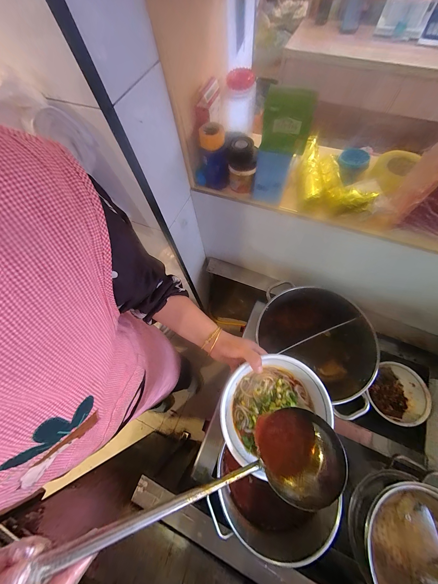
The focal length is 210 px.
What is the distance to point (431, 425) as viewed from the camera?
66.0 centimetres

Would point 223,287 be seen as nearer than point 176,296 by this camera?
No

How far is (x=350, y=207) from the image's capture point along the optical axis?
505 mm

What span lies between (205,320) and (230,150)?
0.417 metres

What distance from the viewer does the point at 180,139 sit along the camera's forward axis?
0.479 m

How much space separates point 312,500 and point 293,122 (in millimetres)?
623

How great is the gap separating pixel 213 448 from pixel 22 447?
76.1cm

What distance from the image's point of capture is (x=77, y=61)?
264 mm

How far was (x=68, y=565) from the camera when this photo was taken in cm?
20.9

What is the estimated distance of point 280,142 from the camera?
445 millimetres

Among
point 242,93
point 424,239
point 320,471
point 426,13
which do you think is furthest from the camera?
point 426,13

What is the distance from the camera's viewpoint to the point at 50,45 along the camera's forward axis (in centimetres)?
25.7

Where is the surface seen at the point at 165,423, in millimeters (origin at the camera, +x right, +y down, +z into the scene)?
(-301, 745, 1171)

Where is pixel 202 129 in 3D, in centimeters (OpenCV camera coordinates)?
(-3.9, -38.2, 48.5)

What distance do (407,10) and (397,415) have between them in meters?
1.457

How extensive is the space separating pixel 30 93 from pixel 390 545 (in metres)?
1.159

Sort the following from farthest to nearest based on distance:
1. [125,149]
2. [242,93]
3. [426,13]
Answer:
[426,13] > [242,93] > [125,149]

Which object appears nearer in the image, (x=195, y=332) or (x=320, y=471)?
(x=320, y=471)

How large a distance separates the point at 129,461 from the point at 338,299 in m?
0.963

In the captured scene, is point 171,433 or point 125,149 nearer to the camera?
point 125,149

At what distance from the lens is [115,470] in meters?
0.706

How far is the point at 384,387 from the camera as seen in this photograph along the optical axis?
690mm

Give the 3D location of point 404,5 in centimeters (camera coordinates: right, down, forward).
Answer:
(66.9, -103.5, 74.6)
